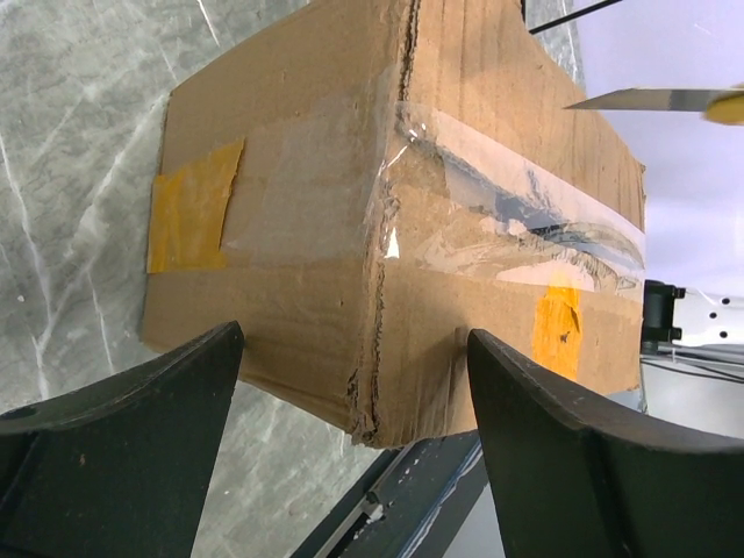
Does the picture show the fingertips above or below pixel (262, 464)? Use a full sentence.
The fingertips appear above pixel (262, 464) in the picture.

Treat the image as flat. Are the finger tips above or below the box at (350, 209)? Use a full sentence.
In the image, the finger tips are below the box at (350, 209).

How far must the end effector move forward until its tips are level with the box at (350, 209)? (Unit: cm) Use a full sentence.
Moving straight along its axis, the tool tip reaches the level of the box after 1.6 cm.

